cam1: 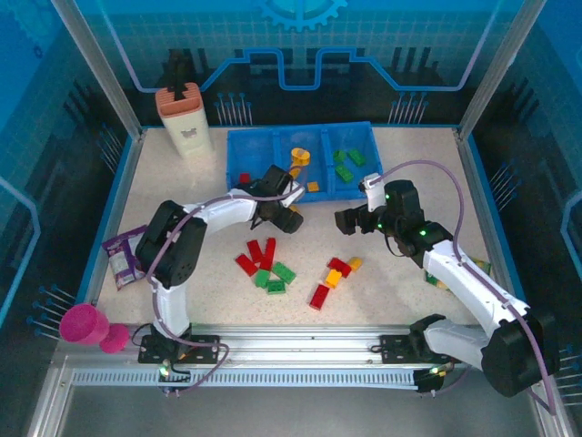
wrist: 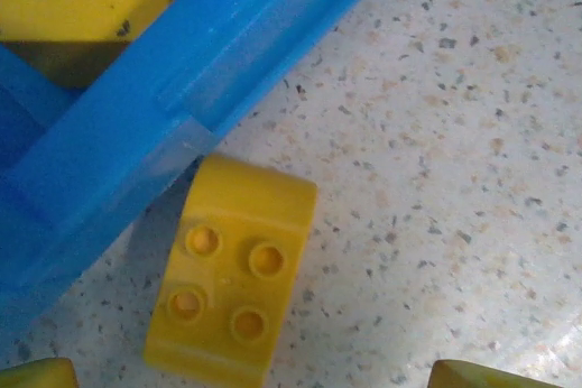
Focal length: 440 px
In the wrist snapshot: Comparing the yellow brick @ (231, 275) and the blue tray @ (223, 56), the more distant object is the yellow brick.
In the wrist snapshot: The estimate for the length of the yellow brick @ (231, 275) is 6 cm.
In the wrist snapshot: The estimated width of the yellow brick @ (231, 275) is 3 cm.
